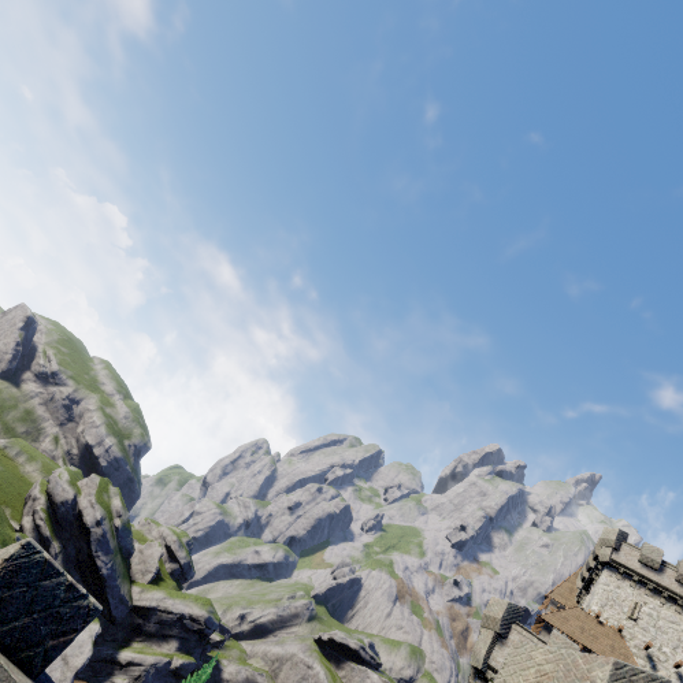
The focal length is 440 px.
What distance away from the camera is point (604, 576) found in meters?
37.8

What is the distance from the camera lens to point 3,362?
69677 millimetres

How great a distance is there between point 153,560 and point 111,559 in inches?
328

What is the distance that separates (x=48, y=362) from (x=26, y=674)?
85.9m

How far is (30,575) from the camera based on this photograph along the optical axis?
5.04m

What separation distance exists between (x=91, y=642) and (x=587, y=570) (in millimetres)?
49094

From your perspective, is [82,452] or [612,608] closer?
[612,608]

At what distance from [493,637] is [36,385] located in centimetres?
7800

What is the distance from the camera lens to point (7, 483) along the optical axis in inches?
2011

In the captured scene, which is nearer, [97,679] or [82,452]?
[97,679]

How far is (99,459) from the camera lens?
69.3 m

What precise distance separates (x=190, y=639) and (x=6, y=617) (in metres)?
59.1

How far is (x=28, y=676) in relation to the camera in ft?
15.9

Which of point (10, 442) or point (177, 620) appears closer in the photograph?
point (177, 620)

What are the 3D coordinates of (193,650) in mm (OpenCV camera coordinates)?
(-18342, 38150, 51413)

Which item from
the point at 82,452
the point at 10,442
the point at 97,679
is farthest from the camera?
the point at 82,452

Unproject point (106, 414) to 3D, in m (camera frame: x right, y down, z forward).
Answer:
(-42.78, 13.34, 75.68)

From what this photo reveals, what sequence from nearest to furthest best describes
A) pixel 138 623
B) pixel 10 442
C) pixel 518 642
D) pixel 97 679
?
pixel 518 642 < pixel 97 679 < pixel 138 623 < pixel 10 442

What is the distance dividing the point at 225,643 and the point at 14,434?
45.1m

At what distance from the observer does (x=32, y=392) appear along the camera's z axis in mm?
70954

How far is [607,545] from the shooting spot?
3908 cm

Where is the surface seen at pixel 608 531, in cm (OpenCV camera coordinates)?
(2321, 1689, 3987)

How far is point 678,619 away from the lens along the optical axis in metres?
35.0
